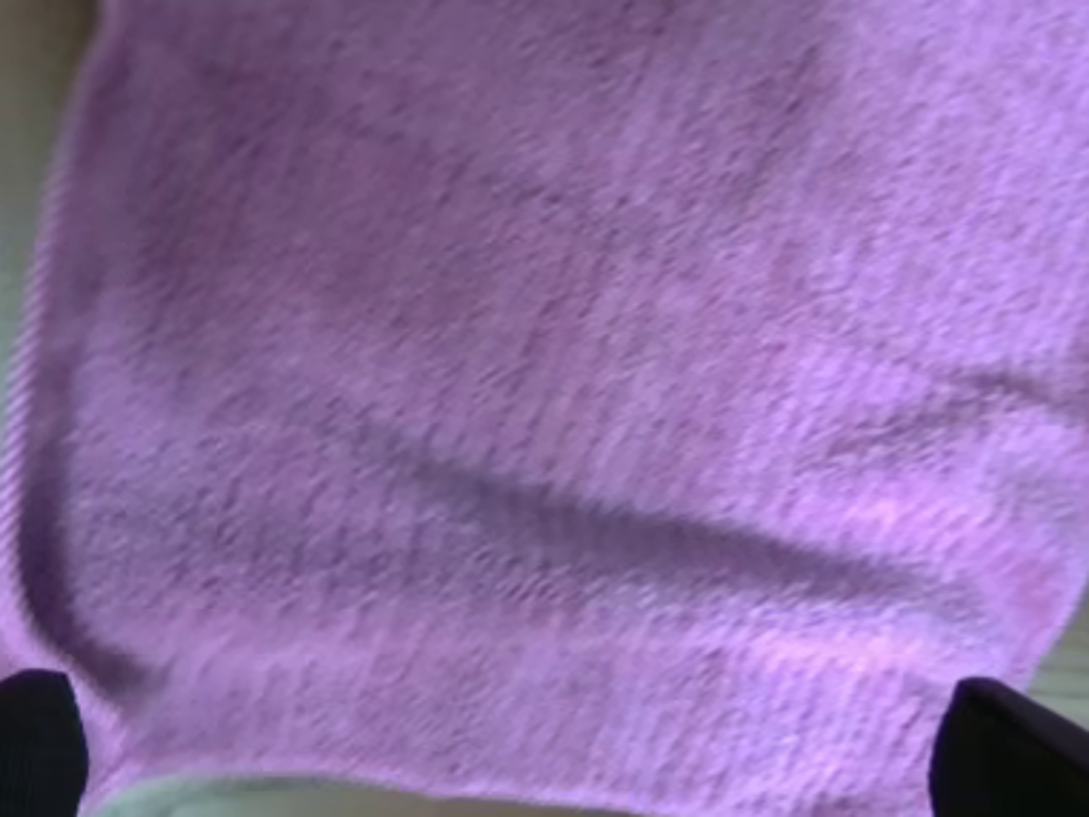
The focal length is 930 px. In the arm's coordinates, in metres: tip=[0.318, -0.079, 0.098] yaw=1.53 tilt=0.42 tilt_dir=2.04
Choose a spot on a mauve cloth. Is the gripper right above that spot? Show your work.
Mauve cloth: at (647, 235)
Spot straight below the gripper: (300, 423)
Offset right in the picture ≈ 0.080 m
Offset up in the picture ≈ 0.037 m
Picture right, in the arm's axes = (cos(yaw), sin(yaw)) = (cos(1.53), sin(1.53)) = (0.041, 0.999)
Picture up, in the arm's axes = (-sin(yaw), cos(yaw)) = (-0.999, 0.041)
Move = offset right * picture right + offset up * picture up = 0.080 * (0.041, 0.999) + 0.037 * (-0.999, 0.041) = (-0.034, 0.081) m
Goal = tip + move = (0.318, -0.079) + (-0.034, 0.081) = (0.284, 0.002) m
Length of the move = sqrt((-0.034)^2 + 0.081^2) = 0.088 m
Lined up (within 0.02 m)? 0.088 >= 0.02, so no
